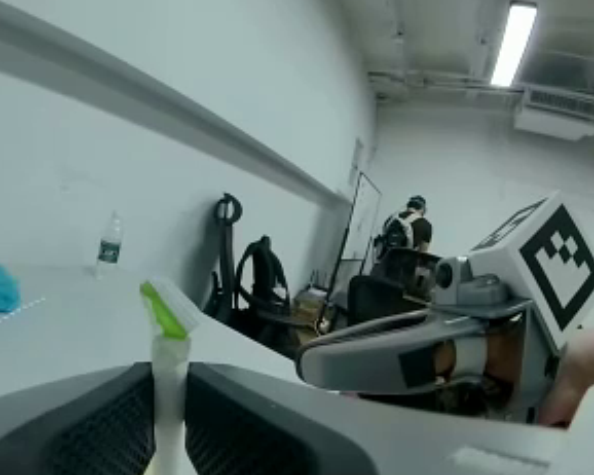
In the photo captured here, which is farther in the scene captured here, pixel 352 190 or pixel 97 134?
pixel 352 190

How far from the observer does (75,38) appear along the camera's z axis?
63.5cm

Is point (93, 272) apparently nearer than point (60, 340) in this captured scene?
No

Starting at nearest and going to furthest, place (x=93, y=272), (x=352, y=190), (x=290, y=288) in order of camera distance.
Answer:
1. (x=93, y=272)
2. (x=290, y=288)
3. (x=352, y=190)

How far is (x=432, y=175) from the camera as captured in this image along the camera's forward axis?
4222mm

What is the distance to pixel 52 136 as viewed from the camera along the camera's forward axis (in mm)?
749

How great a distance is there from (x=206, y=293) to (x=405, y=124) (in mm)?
3750

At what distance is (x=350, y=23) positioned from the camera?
2.820 meters

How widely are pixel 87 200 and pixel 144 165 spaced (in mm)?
308

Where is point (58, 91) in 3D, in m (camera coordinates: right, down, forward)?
(-0.724, -0.490, 0.727)

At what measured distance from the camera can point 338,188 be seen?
10.975 feet

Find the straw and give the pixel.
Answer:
(165,412)

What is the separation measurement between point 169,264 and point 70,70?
1.004 meters

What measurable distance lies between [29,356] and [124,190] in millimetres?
875

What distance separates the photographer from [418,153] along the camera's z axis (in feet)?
14.107

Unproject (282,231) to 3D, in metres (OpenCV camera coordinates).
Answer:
(-0.116, -0.051, 2.660)

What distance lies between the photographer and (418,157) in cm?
429.5

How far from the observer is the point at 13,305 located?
1.420 feet
